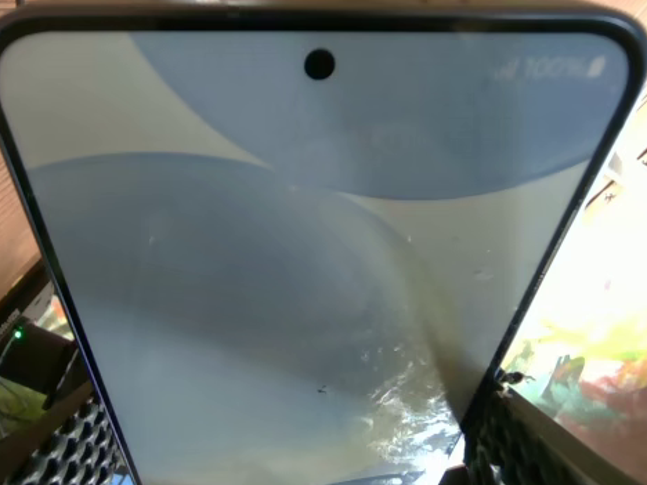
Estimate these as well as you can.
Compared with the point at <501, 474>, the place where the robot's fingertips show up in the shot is higher.
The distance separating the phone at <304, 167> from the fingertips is 2 in.
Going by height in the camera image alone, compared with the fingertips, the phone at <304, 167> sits higher.
